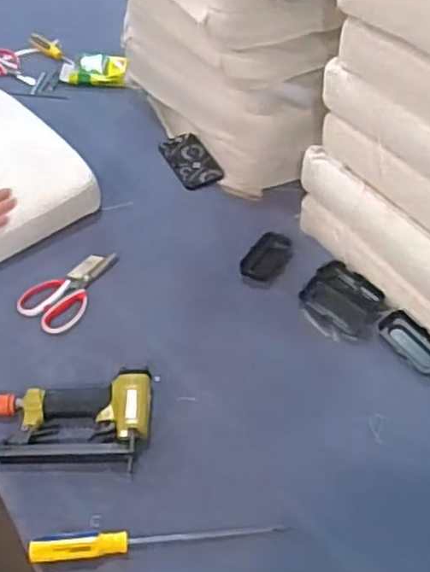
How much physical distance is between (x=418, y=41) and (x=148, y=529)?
70.4cm

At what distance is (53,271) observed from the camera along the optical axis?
1147 mm

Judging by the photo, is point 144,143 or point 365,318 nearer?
point 365,318

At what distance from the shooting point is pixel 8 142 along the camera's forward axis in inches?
48.43

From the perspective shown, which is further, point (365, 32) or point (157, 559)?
point (365, 32)

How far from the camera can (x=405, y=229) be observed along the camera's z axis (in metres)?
1.008

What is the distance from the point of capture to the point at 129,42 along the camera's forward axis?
1433 millimetres

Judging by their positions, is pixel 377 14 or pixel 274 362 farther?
pixel 274 362

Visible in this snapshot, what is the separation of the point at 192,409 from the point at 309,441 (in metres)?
0.170

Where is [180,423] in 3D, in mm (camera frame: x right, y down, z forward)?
(-50, 195, 947)

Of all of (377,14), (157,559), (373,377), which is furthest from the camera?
(373,377)

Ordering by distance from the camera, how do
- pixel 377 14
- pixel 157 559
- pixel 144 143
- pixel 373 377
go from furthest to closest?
pixel 144 143
pixel 373 377
pixel 377 14
pixel 157 559

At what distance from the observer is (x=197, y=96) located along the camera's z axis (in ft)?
4.322

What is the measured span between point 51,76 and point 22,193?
0.584m

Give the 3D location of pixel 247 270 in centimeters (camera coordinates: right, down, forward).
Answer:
(5.4, -2.8, 114.3)

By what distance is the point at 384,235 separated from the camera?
104.7 cm

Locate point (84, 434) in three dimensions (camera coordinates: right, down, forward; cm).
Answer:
(-18.1, 20.4, 90.9)

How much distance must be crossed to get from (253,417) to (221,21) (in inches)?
25.35

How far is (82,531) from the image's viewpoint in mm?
817

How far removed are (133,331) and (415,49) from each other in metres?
0.584

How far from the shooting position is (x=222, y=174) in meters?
1.358

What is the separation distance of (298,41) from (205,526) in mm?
801

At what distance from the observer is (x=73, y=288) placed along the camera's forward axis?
1114 mm
